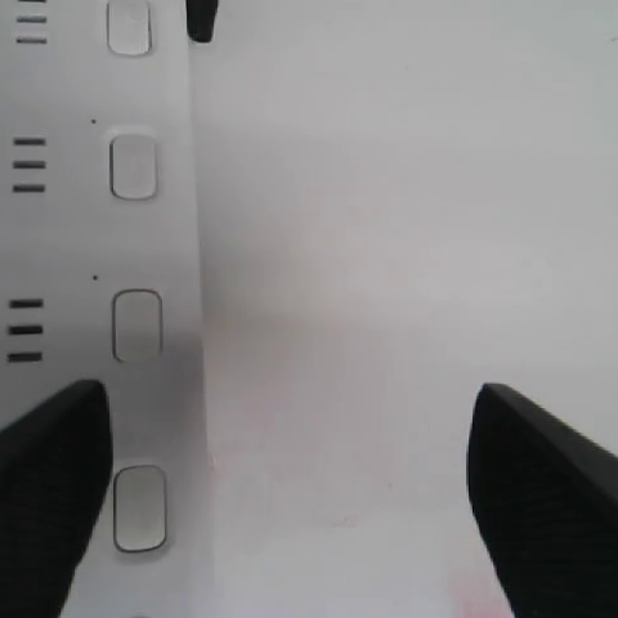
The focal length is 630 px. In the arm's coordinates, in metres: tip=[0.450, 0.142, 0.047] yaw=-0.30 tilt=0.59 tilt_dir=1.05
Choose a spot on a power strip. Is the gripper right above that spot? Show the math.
Power strip: at (45, 267)
Going straight down, the gripper lands at: (250, 448)
Error right in the image ≈ -0.055 m
Error up in the image ≈ 0.044 m
Image right, in the arm's axes = (cos(yaw), sin(yaw)) = (cos(-0.30), sin(-0.30)) = (0.955, -0.296)
Image up, in the arm's axes = (-sin(yaw), cos(yaw)) = (0.296, 0.955)
Move = error right * image right + error up * image up = -0.055 * (0.955, -0.296) + 0.044 * (0.296, 0.955) = (-0.040, 0.058) m
New position = tip + move = (0.450, 0.142) + (-0.040, 0.058) = (0.410, 0.200) m
Distance to move = sqrt((-0.040)^2 + 0.058^2) = 0.070 m
Lined up (within 0.02 m)? 0.070 >= 0.02, so no
